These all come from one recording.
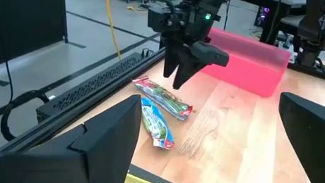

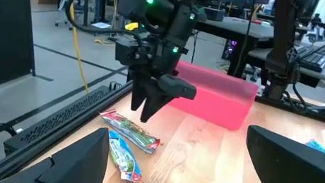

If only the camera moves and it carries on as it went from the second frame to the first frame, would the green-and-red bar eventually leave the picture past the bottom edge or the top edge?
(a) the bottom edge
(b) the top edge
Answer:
(b)
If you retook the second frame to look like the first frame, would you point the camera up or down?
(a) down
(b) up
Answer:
(a)
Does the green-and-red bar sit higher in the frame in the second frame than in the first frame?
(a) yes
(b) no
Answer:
(b)
